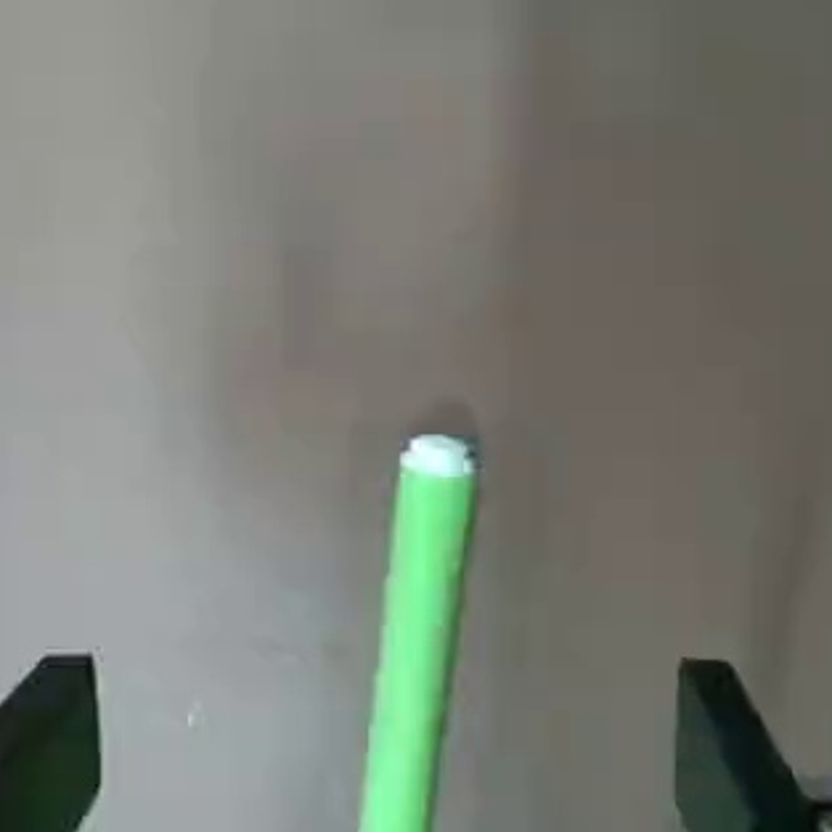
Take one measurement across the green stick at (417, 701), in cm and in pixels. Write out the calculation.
Real size ≈ 1.5 cm
Edge pixels: (375, 696), (449, 705)
Apparent size = √((449 - 375)² + (705 - 696)²) = 75 px
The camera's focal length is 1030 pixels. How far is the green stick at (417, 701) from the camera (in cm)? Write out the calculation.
Distance = focal length × real size / apparent size = 1030 × 1.5 / 75 = 20.6 cm
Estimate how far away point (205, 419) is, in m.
0.193
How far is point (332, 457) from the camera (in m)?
0.194
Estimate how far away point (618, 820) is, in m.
0.202
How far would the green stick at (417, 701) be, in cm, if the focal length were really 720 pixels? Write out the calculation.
Distance = focal length × real size / apparent size = 720 × 1.5 / 75 = 14.4 cm
